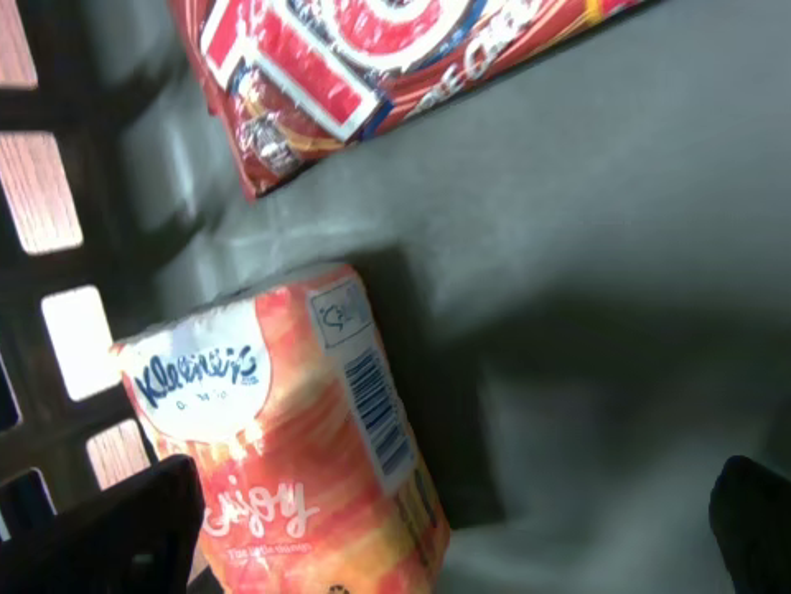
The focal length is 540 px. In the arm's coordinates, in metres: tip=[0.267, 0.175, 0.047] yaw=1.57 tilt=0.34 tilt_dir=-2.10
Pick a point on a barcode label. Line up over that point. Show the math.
Barcode label: pixel (374, 398)
Going straight down, the gripper lands at: (487, 412)
Error right in the picture ≈ -0.021 m
Error up in the picture ≈ 0.007 m
Picture right, in the arm's axes = (cos(yaw), sin(yaw)) = (cos(1.57), sin(1.57)) = (0.001, 1.000)
Picture up, in the arm's axes = (-sin(yaw), cos(yaw)) = (-1.000, 0.001)
Move = error right · picture right + error up · picture up = -0.021 · (0.001, 1.000) + 0.007 · (-1.000, 0.001) = (-0.007, -0.021) m
Goal = tip + move = (0.267, 0.175) + (-0.007, -0.021) = (0.260, 0.154) m
Distance to move = √((-0.007)² + (-0.021)²) = 0.022 m
Lined up already (within 0.02 m)? 0.022 ≥ 0.02, so no
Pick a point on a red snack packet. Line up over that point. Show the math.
Red snack packet: pixel (320, 68)
Going straight down, the gripper lands at: (487, 412)
Error right in the picture ≈ -0.032 m
Error up in the picture ≈ 0.072 m
Picture right, in the arm's axes = (cos(yaw), sin(yaw)) = (cos(1.57), sin(1.57)) = (0.001, 1.000)
Picture up, in the arm's axes = (-sin(yaw), cos(yaw)) = (-1.000, 0.001)
Move = error right · picture right + error up · picture up = -0.032 · (0.001, 1.000) + 0.072 · (-1.000, 0.001) = (-0.072, -0.032) m
Goal = tip + move = (0.267, 0.175) + (-0.072, -0.032) = (0.195, 0.143) m
Distance to move = √((-0.072)² + (-0.032)²) = 0.079 m
Lined up already (within 0.02 m)? 0.079 ≥ 0.02, so no
